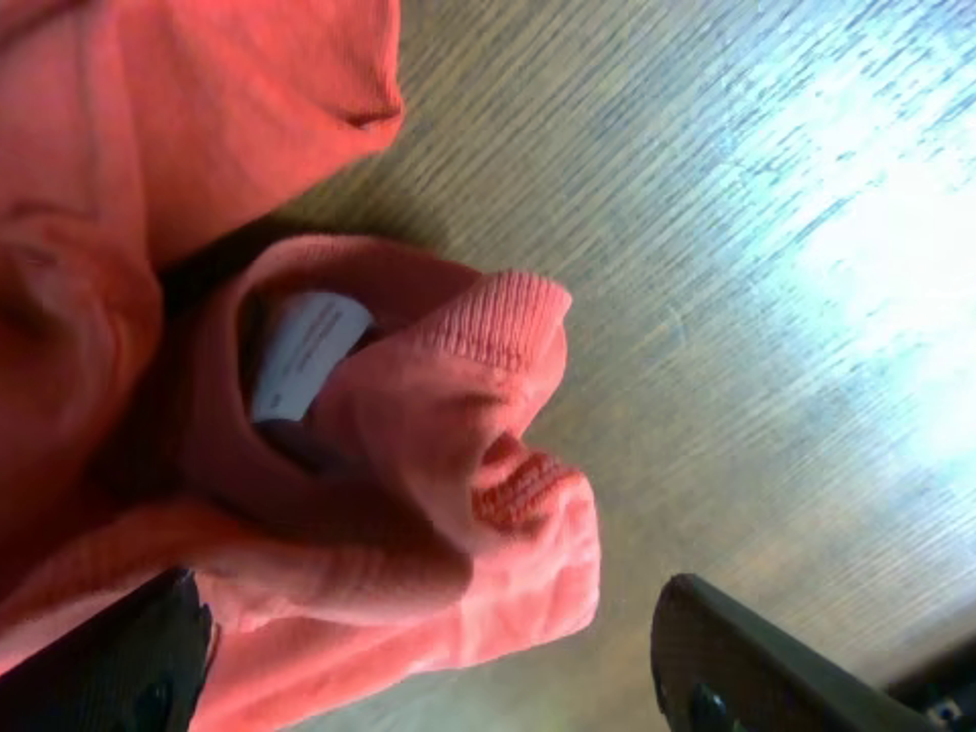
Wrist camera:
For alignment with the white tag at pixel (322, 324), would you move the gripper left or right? Looks like left.
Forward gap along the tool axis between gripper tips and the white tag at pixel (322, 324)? Looks like 5.2 centimetres.
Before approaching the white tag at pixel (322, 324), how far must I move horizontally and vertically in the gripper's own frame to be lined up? The gripper should go 2.1 centimetres to the left and 2.3 centimetres up.
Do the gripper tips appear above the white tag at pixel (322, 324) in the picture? No.
